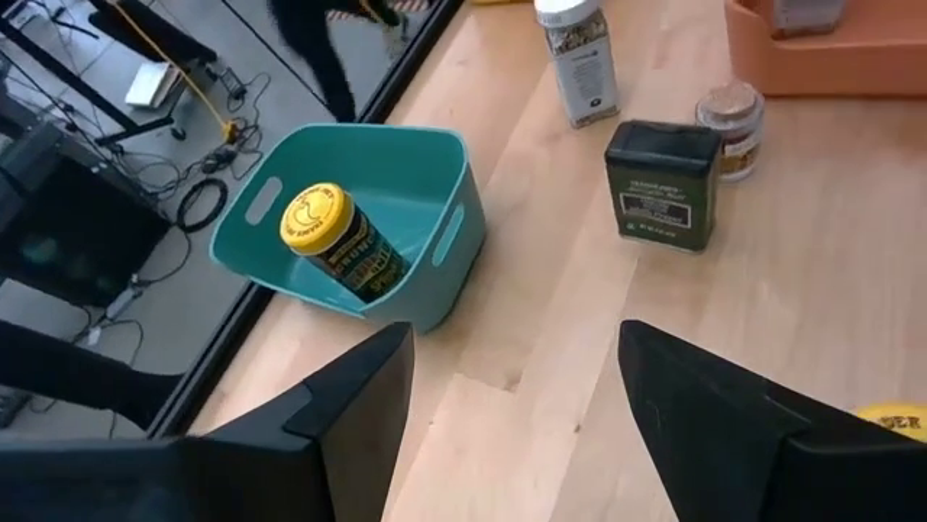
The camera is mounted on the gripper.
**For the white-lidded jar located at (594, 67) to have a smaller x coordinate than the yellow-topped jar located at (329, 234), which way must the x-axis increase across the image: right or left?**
Left

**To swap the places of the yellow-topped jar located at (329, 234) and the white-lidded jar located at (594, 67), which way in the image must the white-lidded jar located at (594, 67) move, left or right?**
Left

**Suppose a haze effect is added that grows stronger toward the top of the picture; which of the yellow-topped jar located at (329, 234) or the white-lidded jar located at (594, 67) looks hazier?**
The white-lidded jar

